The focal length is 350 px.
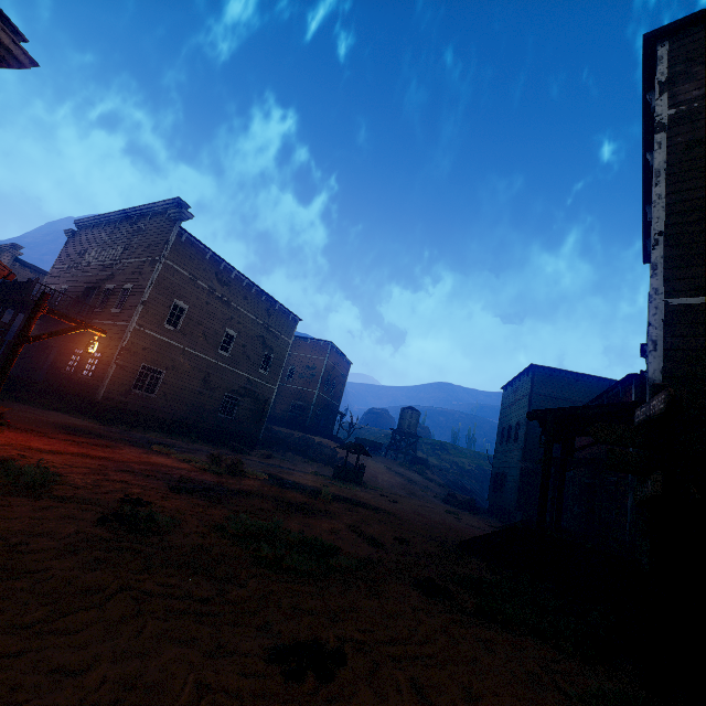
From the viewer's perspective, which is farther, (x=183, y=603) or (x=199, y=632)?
(x=183, y=603)

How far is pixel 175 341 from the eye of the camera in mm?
20469

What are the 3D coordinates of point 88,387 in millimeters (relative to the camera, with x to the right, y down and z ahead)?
(-13402, 1763, 17906)

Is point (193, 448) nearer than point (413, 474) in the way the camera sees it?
Yes

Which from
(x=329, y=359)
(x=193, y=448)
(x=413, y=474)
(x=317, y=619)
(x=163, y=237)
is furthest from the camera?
(x=329, y=359)

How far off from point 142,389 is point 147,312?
13.7ft

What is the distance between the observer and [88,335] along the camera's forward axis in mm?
19938

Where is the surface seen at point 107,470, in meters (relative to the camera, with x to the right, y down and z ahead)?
(-5.19, 2.49, 7.47)

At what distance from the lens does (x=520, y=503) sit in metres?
23.3

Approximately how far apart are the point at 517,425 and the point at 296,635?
1083 inches

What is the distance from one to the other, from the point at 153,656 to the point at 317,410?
39.2m

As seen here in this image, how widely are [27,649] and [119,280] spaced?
74.4ft

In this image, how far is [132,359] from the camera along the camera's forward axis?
18.5 metres

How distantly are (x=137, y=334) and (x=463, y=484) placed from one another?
3862 centimetres

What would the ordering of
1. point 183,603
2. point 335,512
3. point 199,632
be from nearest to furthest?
point 199,632 → point 183,603 → point 335,512

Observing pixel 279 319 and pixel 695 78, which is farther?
pixel 279 319

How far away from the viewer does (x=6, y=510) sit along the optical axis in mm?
4082

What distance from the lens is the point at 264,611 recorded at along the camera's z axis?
3361 millimetres

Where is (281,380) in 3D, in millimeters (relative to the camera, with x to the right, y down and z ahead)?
(-8548, 3247, 42406)

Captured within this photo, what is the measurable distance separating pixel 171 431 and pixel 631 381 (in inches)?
904

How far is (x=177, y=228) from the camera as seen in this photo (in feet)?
65.4

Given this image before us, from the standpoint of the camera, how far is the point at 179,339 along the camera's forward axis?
20.6m

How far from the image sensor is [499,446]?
3078 centimetres
